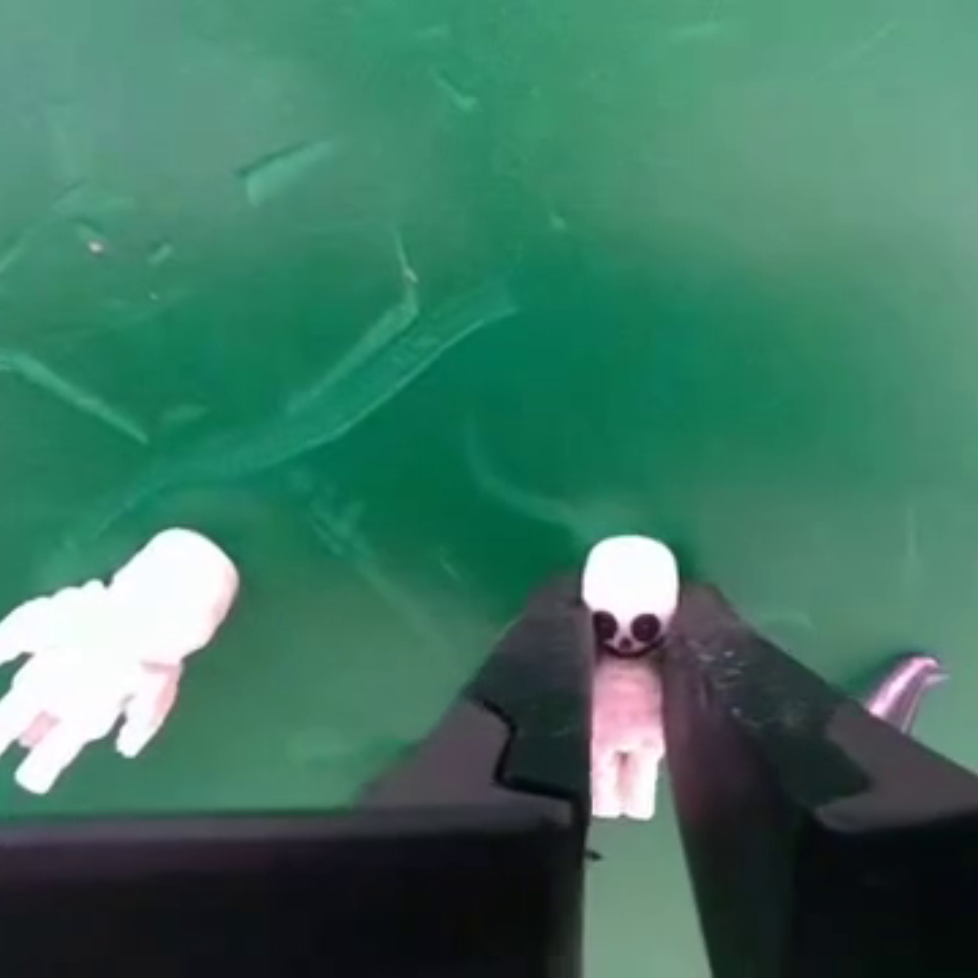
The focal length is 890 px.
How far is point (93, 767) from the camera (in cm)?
10.7
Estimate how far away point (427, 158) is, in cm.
8.3
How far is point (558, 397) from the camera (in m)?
0.094
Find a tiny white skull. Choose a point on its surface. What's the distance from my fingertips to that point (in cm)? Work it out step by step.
Where the fingertips would meet: pixel (652, 634), depth ≈ 10.9 cm
Tiny white skull: pixel (628, 569), depth ≈ 10.0 cm
Ahead = object depth − fingertip depth = 10.0 − 10.9 = -0.9 cm
Right of the fingertips ≈ -0.3 cm
Down from the fingertips ≈ -0.9 cm
Straight-line distance = √(ahead² + right² + down²) = √((-0.9)² + (-0.3)² + (-0.9)²) = 1.3 cm
